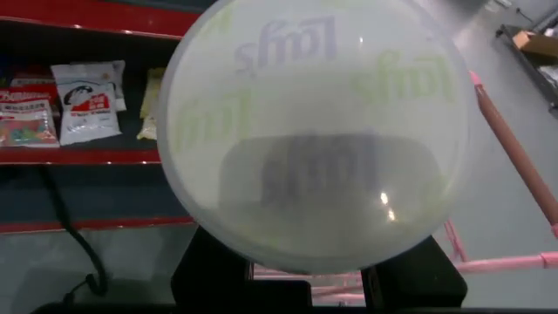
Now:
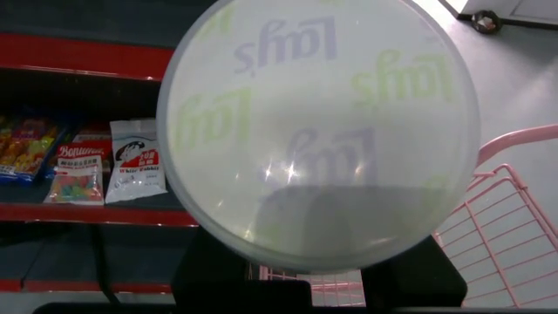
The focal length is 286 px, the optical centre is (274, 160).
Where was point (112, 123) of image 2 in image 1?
[53, 67]
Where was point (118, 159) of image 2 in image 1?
[66, 103]
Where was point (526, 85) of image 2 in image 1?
[451, 32]
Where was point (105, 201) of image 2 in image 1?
[60, 143]
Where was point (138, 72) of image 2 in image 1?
[90, 24]
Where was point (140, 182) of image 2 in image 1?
[94, 125]
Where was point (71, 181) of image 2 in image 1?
[21, 126]
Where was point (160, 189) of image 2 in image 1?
[115, 131]
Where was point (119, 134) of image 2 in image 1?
[64, 79]
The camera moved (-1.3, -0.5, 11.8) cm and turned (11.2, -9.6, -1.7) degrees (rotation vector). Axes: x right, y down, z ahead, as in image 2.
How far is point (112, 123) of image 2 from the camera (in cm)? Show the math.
In image 1: (53, 67)
Lens distortion: small
Without the rotation = (53, 67) rotated by (-11.2, 9.6, 1.7) degrees = (130, 127)
Parallax in x = 130 - 112 = 18 px
Pixels from centre = 130 - 274 = -144 px
Depth = (focal length × move right - pixels from centre × move ahead) / parallax = (286 × (-1.3) - (-144) × 11.8) / 18 = (-371.8 - (-1699.2)) / 18 = 1327.4 / 18 = 73.7 cm
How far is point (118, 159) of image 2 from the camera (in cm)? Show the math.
In image 1: (66, 103)
Lens distortion: small
Without the rotation = (66, 103) rotated by (-11.2, 9.6, 1.7) degrees = (136, 158)
Parallax in x = 136 - 118 = 18 px
Pixels from centre = 136 - 274 = -138 px
Depth = (focal length × move right - pixels from centre × move ahead) / parallax = (286 × (-1.3) - (-138) × 11.8) / 18 = (-371.8 - (-1628.4)) / 18 = 1256.6 / 18 = 69.8 cm
